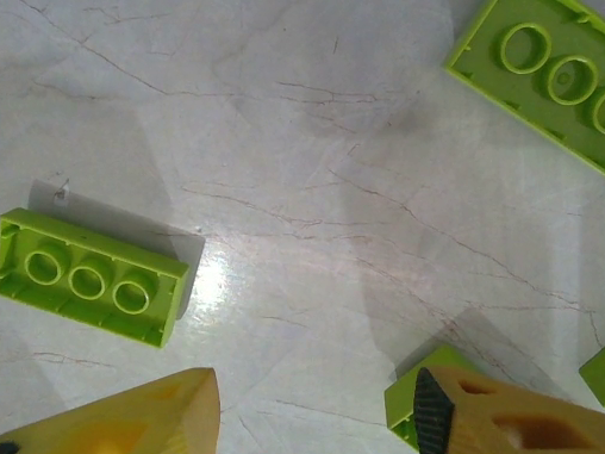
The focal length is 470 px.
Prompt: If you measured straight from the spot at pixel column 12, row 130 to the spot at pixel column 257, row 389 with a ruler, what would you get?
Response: 5.1 in.

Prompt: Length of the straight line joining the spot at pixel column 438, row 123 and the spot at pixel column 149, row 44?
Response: 3.7 in.

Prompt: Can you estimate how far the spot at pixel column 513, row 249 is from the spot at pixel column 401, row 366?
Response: 2.4 in.

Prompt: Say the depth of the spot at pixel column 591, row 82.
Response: 4.9 in.

